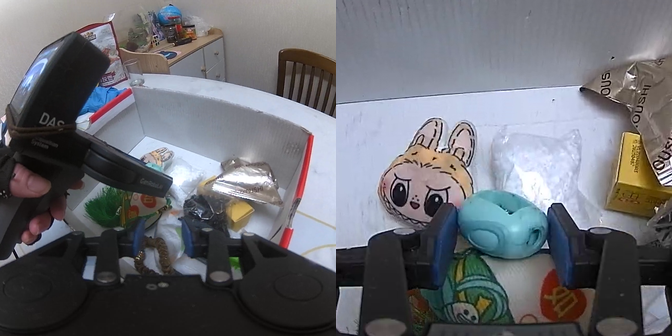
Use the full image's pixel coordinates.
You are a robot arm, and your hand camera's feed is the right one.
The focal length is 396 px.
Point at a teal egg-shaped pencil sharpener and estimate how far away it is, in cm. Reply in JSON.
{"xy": [504, 230], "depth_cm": 13.8}
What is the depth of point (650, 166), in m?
0.178
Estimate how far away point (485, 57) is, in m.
0.212
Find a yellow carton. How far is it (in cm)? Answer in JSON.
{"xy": [638, 184], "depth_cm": 17.4}
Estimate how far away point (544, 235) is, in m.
0.141
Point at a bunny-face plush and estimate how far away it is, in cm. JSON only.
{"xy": [430, 179], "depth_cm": 18.0}
